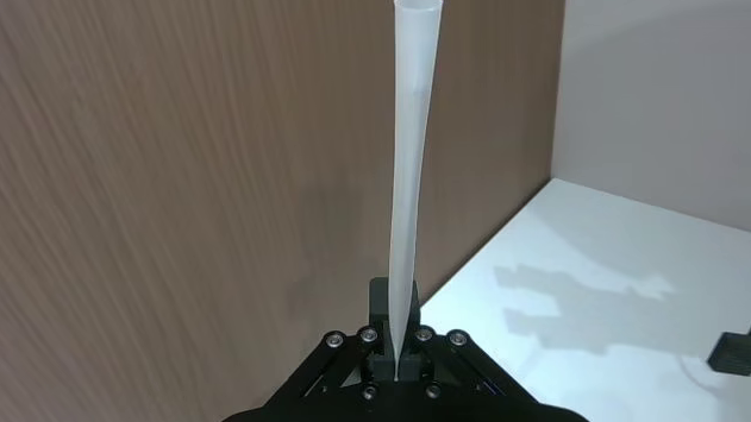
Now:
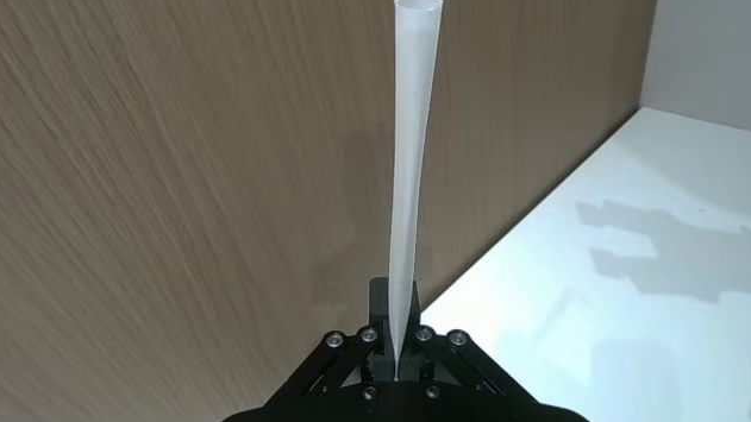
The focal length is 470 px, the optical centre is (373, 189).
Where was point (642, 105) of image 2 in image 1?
[553, 176]
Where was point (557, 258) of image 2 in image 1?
[476, 318]
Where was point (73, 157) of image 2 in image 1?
[42, 254]
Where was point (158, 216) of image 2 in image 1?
[113, 300]
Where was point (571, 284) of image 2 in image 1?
[487, 342]
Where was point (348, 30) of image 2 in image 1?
[283, 135]
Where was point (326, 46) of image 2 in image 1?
[264, 150]
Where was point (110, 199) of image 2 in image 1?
[71, 287]
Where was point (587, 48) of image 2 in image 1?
[496, 133]
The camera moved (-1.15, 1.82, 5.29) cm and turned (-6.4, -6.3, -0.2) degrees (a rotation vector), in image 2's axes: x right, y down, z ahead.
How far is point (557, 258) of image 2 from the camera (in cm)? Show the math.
Same point in image 1: (476, 318)
Lens distortion: small
Without the rotation = (476, 318) rotated by (6.4, 6.3, 0.2) degrees = (528, 266)
Shift in x = 528 − 557 = -29 px
Pixels from centre = 528 − 373 = 155 px
Depth = (focal length × move right − pixels from centre × move ahead) / shift = (470 × (-1.15) − 155 × 5.29) / (-29) = (-540.5 − 819.95) / (-29) = -1360.45 / (-29) = 46.9 cm
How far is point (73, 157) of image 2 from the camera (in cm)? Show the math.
Same point in image 1: (42, 254)
Lens distortion: small
Without the rotation = (42, 254) rotated by (6.4, 6.3, 0.2) degrees = (116, 198)
Shift in x = 116 − 73 = 43 px
Pixels from centre = 116 − 373 = -257 px
Depth = (focal length × move right − pixels from centre × move ahead) / shift = (470 × (-1.15) − (-257) × 5.29) / 43 = (-540.5 − (-1359.53)) / 43 = 819.03 / 43 = 19.0 cm
